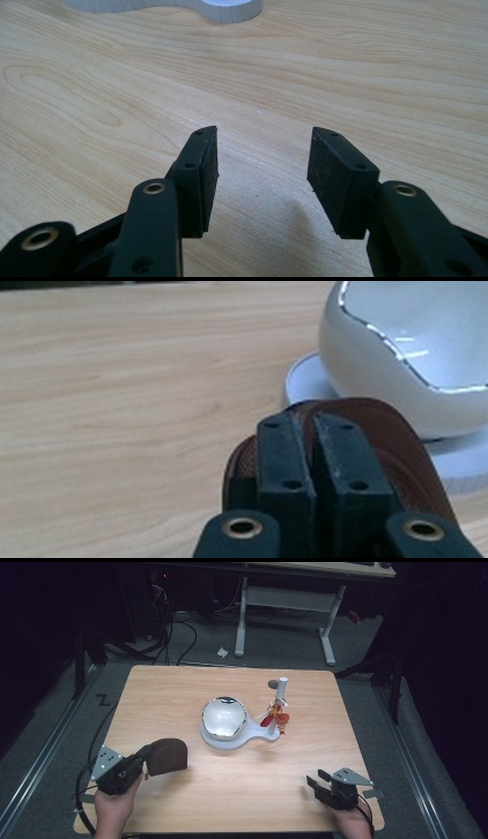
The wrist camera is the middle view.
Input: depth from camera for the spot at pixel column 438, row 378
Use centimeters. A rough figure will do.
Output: roughly 35 cm
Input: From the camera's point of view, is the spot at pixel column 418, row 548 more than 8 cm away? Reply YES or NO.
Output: NO
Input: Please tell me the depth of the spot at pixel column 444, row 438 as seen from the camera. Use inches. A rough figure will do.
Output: roughly 12 in
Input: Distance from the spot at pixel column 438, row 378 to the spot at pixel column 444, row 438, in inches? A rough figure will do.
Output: roughly 3 in
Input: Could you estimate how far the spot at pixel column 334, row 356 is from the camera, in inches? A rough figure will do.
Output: roughly 11 in
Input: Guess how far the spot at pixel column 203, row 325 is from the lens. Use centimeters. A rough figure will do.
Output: roughly 45 cm
